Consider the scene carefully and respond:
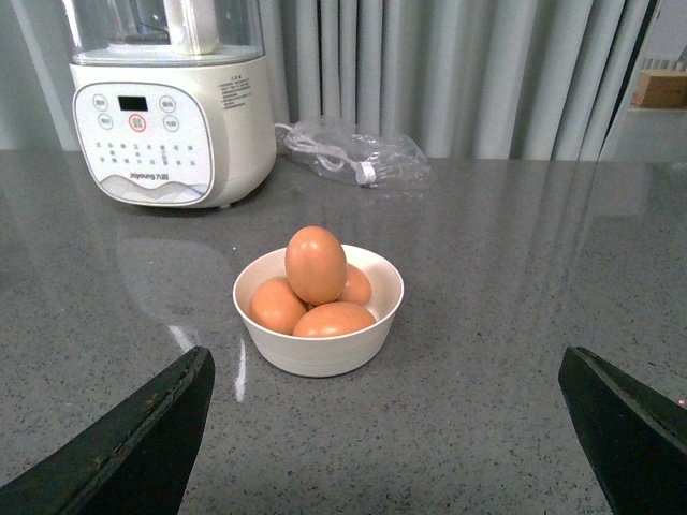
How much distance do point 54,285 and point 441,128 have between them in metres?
0.59

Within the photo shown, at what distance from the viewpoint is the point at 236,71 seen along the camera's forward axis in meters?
0.45

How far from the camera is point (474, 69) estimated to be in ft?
2.21

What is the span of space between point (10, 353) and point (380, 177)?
17.62 inches

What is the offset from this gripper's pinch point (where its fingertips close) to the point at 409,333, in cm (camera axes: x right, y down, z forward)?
(4.2, 3.2, 23.0)

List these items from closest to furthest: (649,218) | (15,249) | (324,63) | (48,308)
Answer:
1. (48,308)
2. (15,249)
3. (649,218)
4. (324,63)

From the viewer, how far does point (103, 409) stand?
0.27 meters

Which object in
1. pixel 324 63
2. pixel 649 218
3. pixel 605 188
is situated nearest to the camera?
pixel 649 218

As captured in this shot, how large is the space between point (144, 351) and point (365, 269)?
17.7 cm

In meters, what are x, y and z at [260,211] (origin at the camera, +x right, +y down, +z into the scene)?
(-0.104, -0.063, 0.528)

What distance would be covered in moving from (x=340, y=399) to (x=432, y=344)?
8.5cm

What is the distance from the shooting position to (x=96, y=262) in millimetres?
422

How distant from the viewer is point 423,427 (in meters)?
0.26

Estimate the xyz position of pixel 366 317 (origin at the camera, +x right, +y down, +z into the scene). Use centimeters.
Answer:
(1.5, 3.6, 28.6)

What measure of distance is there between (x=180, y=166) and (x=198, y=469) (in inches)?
12.97

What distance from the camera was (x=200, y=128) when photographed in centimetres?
43.9

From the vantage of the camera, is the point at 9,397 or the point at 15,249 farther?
the point at 15,249

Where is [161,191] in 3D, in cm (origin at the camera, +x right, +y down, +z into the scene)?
(-20.5, -8.0, 47.7)

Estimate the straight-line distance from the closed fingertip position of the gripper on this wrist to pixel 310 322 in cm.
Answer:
18.1

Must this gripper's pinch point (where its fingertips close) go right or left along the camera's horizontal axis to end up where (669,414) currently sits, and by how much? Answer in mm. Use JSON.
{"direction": "right", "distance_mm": 49}

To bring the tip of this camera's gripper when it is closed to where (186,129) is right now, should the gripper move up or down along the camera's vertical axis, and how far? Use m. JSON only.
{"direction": "up", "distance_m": 0.161}

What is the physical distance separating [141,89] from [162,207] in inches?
6.10

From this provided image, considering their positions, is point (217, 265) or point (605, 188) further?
point (605, 188)

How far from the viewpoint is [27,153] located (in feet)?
2.46

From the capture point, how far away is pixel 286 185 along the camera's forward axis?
0.61 meters

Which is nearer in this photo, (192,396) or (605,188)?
(192,396)

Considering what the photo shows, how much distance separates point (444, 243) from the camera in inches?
18.07
